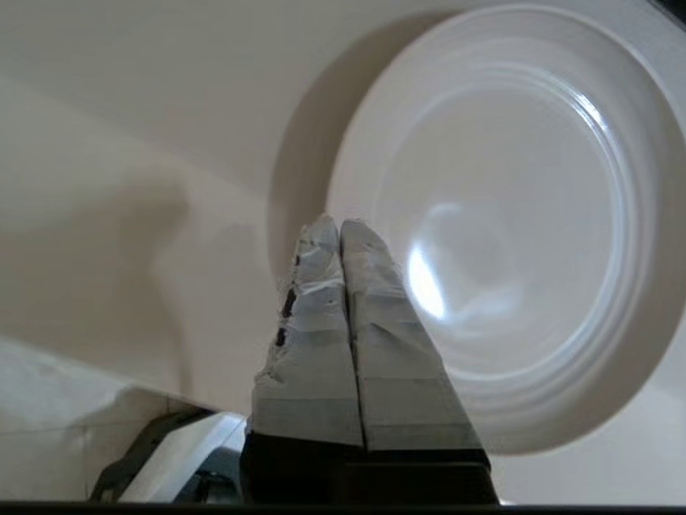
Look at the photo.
<question>Find the depth of the spot at pixel (281, 56). Answer in centimeters. No need to be exact. Format: JSON</question>
<answer>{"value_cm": 19}</answer>
<question>From the camera's point of view, is the spot at pixel (412, 181) or the spot at pixel (77, 57) farther away? Format: JSON</question>
<answer>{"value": "spot at pixel (412, 181)"}</answer>
<question>In the actual world, the spot at pixel (77, 57) is how far from the spot at pixel (132, 176)? Answer in centimeters. No need to be exact. Format: JSON</question>
<answer>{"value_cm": 5}</answer>
<question>Along the viewing direction, how far away is the spot at pixel (204, 484)? Answer in centimeters. No need to be exact. Format: JSON</question>
<answer>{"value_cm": 85}</answer>
<question>Not the pixel distance, the real one: how far is the spot at pixel (669, 182) from the spot at pixel (281, 56)? Answer in centimeters. No need to be exact. Format: JSON</question>
<answer>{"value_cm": 22}</answer>
<question>i need the depth for the spot at pixel (146, 162)
Answer in centimeters. No need to be exact. Format: JSON</question>
<answer>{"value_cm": 17}</answer>
<question>distance from camera to the spot at pixel (132, 176)? Answer in centimeters. No need to be exact. Format: JSON</question>
<answer>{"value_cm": 17}</answer>
